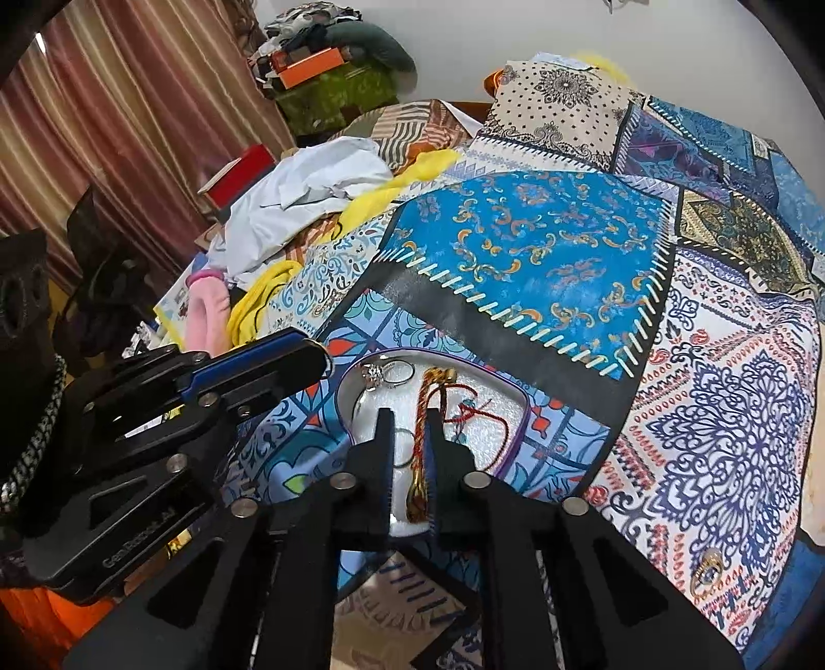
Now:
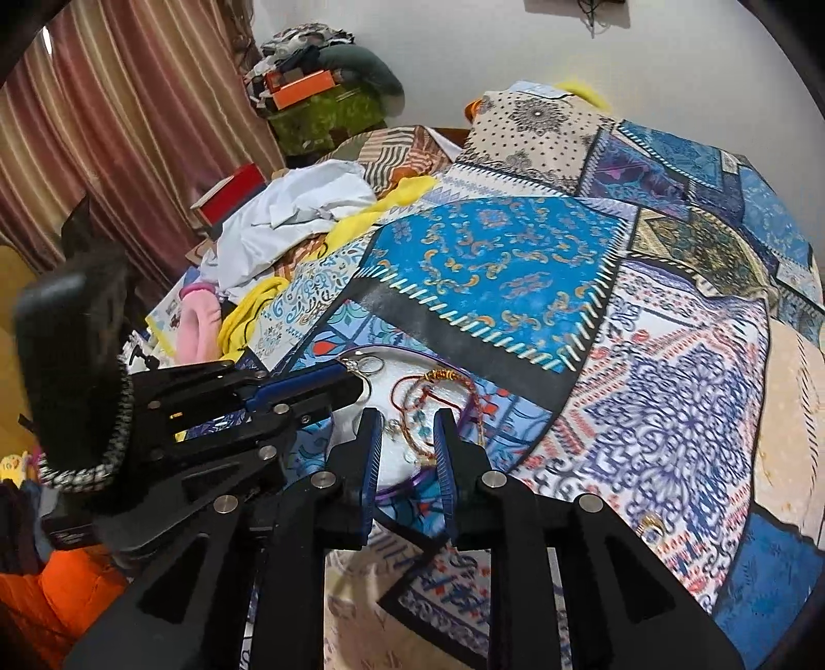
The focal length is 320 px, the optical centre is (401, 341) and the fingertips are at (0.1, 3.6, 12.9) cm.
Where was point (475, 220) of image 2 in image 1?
[512, 196]
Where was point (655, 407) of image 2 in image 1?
[725, 429]
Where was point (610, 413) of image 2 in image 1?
[678, 434]
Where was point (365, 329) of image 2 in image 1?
[389, 324]
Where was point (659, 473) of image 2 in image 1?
[725, 505]
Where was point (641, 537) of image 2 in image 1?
[701, 577]
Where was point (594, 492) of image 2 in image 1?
[663, 534]
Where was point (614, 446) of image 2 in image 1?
[685, 478]
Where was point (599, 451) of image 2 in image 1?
[670, 484]
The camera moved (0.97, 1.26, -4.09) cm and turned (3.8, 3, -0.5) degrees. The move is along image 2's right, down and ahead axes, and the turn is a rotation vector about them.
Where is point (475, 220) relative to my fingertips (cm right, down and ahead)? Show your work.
In image 1: (512, 196)
Lens distortion: too large to triangulate
Depth ≈ 29.3 cm
Right of the camera ≈ 7.2 cm
Down from the camera ≈ -11.9 cm
Offset = (right, down, depth) − fingertips = (7.2, -11.9, 29.3) − (0.1, 3.6, 12.9) = (7.1, -15.5, 16.4) cm
Between the fingers? no
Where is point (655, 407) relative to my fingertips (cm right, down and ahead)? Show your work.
In image 1: (725, 429)
Lens distortion: too large to triangulate
Depth ≈ 13.3 cm
Right of the camera ≈ 14.1 cm
Down from the camera ≈ 3.7 cm
Offset = (right, down, depth) − fingertips = (14.1, 3.7, 13.3) − (0.1, 3.6, 12.9) = (14.0, 0.1, 0.4) cm
Between the fingers? no
